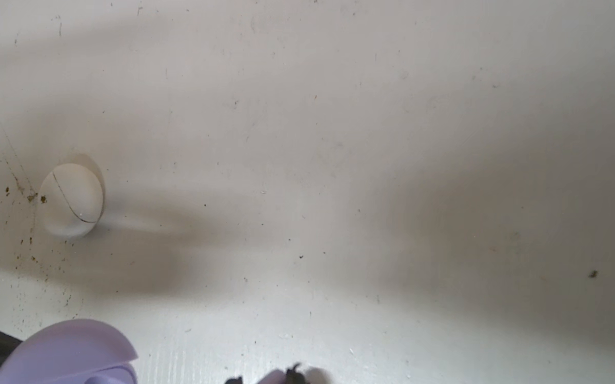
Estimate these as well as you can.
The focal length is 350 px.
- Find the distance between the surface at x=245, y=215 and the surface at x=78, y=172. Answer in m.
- About 0.123 m, straight-line.
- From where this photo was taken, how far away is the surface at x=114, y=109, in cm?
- 23.2 cm, roughly.
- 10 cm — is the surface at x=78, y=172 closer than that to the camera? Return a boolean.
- false
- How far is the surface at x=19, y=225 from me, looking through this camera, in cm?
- It's roughly 24.8 cm from the lens.
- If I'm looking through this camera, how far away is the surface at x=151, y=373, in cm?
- That's 20.4 cm.
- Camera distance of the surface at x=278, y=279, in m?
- Maybe 0.189 m.
